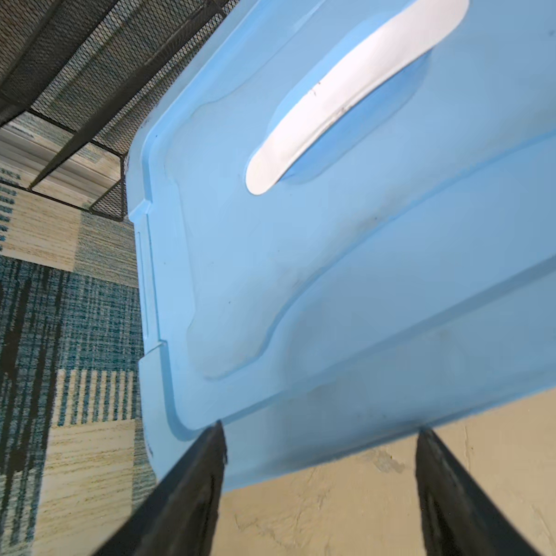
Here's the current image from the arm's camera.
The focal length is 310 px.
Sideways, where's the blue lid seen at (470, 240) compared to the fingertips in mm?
Right 50 millimeters.
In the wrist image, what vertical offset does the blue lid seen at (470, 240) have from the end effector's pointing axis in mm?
Up 51 millimeters.
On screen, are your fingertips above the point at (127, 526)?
Yes.
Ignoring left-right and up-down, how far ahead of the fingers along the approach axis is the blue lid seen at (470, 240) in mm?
30 millimeters.
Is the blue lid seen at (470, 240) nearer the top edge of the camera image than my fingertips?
Yes.
